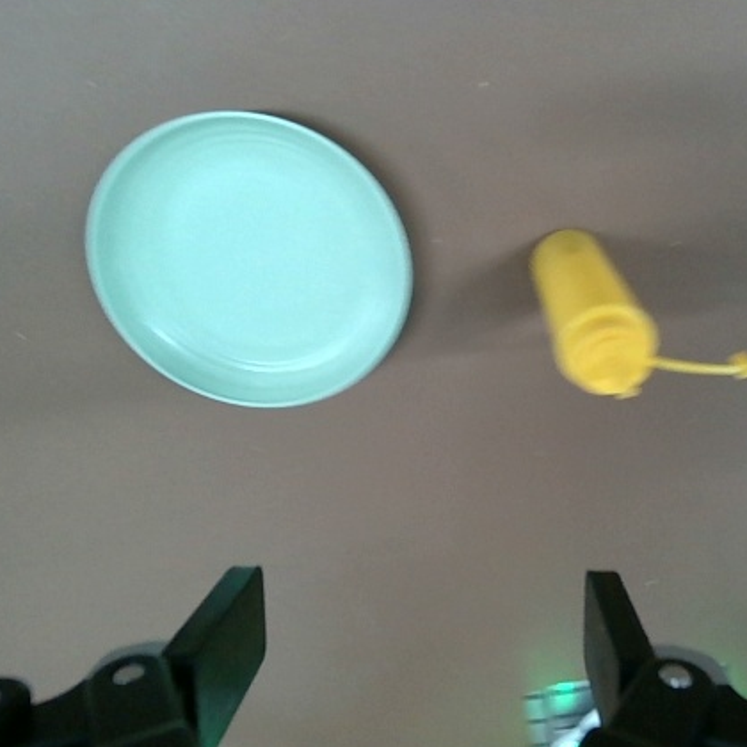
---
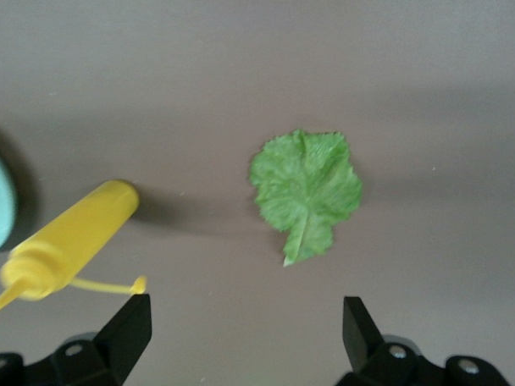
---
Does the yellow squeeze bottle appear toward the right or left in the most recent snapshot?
left
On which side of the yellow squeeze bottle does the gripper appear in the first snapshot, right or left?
left
